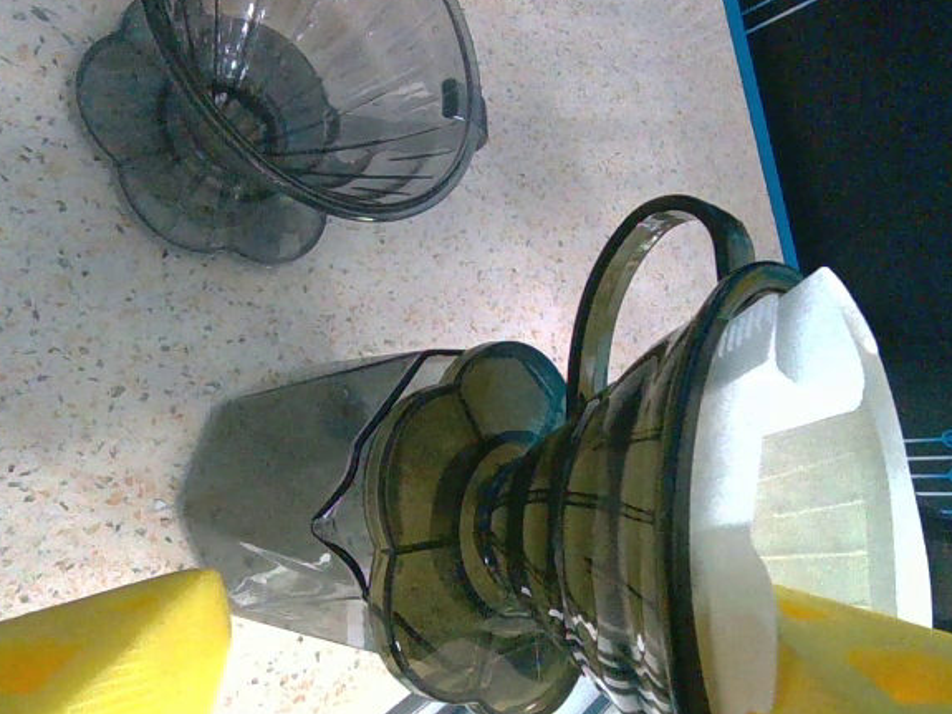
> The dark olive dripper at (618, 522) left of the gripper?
No
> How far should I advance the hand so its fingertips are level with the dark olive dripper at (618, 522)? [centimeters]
1.0 centimeters
